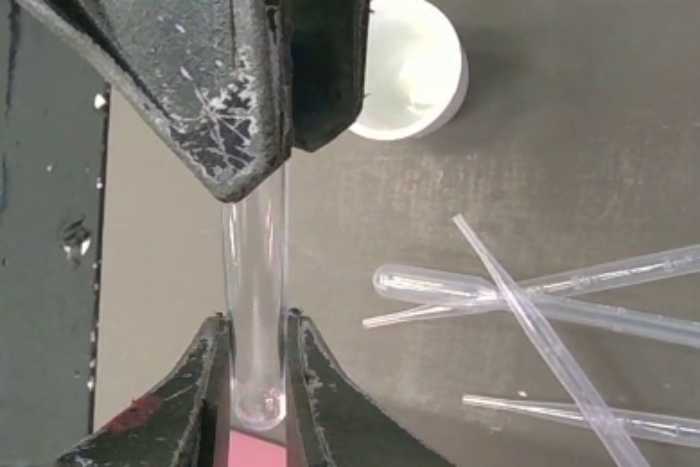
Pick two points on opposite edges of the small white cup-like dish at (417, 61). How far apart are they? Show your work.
Real span ~ 4.1 cm
Edges: (403, 137), (426, 3)
Span in pixels = sqrt((426 - 403)**2 + (137 - 3)**2) = 136 px
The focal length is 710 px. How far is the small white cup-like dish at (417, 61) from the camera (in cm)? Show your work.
Distance from the camera = focal length * real span / span in pixels = 710 * 4.1 / 136 = 21.4 cm
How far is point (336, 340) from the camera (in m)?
0.271
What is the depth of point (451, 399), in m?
0.249
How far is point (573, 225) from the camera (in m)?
0.228
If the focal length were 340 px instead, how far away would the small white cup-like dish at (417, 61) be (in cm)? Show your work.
Distance from the camera = focal length * real span / span in pixels = 340 * 4.1 / 136 = 10.2 cm
